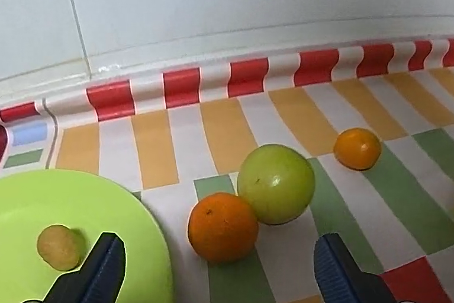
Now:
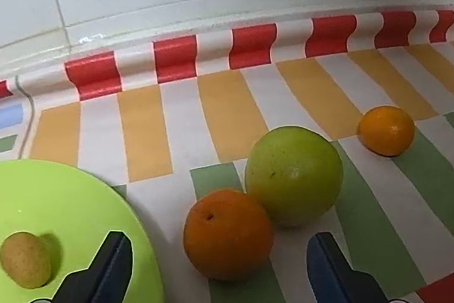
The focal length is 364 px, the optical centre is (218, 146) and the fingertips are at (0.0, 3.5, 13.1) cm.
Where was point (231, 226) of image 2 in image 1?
[225, 219]
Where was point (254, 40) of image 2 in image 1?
[249, 72]
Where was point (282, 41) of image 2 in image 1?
[273, 72]
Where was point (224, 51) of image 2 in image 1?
[223, 82]
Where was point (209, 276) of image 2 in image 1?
[207, 258]
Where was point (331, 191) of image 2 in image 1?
[305, 195]
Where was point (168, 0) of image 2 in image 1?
[176, 37]
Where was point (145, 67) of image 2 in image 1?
[156, 94]
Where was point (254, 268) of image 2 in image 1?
[243, 253]
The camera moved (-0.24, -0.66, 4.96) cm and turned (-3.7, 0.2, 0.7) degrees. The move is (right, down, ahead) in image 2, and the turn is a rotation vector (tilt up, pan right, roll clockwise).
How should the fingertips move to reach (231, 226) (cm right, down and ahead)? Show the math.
Same point in image 1: (225, 219)
Lens distortion: small
Corrected for the turn = (225, 219) rotated by (3.7, -0.2, -0.7) degrees = (224, 195)
Shift in y = 195 - 226 = -31 px
Pixels from centre = 195 - 146 = 49 px
Depth = (focal length * move down - pixels from centre * move ahead) / shift = (364 * (-0.66) - 49 * 4.96) / (-31) = (-240.24 - 243.04) / (-31) = -483.28 / (-31) = 15.6 cm
Right of the camera = (x - centre x) * depth / focal length = (231 - 218) * 15.6 / 364 = 0.6 cm
Down from the camera = (y - centre y) * depth / focal length = (226 - 146) * 15.6 / 364 = 3.4 cm
Offset = (right, down, depth) - fingertips = (0.6, 3.4, 15.6) - (0.0, 3.5, 13.1) = (0.6, -0.1, 2.5) cm
Between the fingers? no
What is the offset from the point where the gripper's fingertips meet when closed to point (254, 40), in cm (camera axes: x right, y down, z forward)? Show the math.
Same point in image 1: (249, 72)
Lens distortion: small
Corrected for the turn = (249, 72) rotated by (3.7, -0.2, -0.7) degrees = (247, 47)
Shift in x = 247 - 254 = -7 px, too small to triangulate
Depth: about 29.4 cm
Right of the camera: about 3.0 cm
Down from the camera: about -8.8 cm
Offset = (right, down, depth) - fingertips = (3.0, -8.8, 29.4) - (0.0, 3.5, 13.1) = (3.0, -12.3, 16.3) cm
Between the fingers? no
